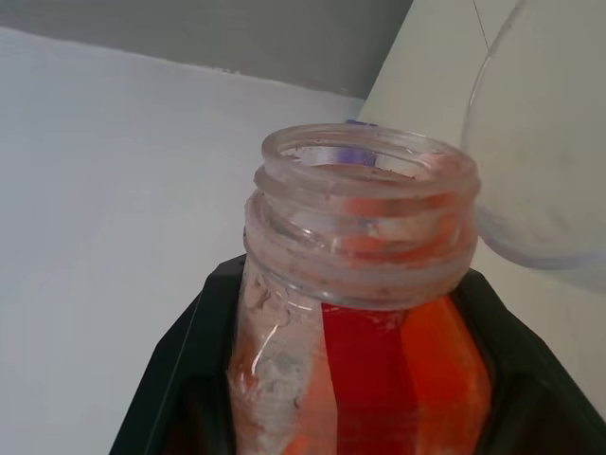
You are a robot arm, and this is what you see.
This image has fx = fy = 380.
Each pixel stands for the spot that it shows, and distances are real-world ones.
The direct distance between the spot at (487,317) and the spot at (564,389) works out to 0.6 inches.
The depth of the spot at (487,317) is 2.7 inches.
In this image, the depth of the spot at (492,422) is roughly 2.5 inches.
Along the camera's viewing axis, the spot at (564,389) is 2.4 inches out.
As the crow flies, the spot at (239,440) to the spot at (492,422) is 1.8 inches.
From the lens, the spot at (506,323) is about 2.6 inches away.
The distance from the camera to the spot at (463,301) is 2.8 inches.
